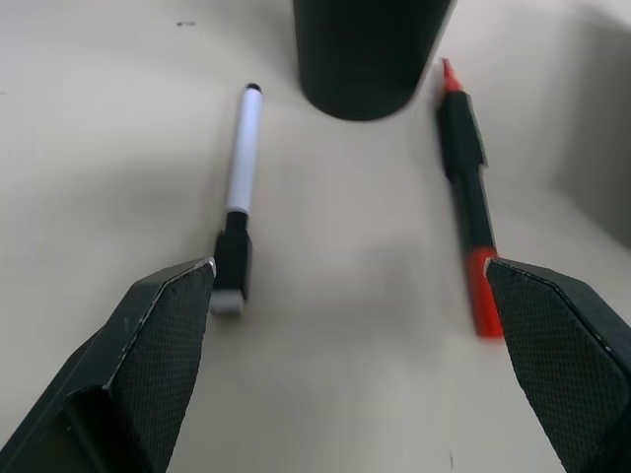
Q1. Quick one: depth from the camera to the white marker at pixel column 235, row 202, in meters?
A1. 0.153 m

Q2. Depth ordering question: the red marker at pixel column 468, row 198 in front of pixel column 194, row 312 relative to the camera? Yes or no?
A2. No

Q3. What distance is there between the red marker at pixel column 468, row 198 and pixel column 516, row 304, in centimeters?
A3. 8.0 cm

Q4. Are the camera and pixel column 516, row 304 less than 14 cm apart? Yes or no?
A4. Yes

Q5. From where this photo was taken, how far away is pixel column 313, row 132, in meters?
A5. 0.179 m

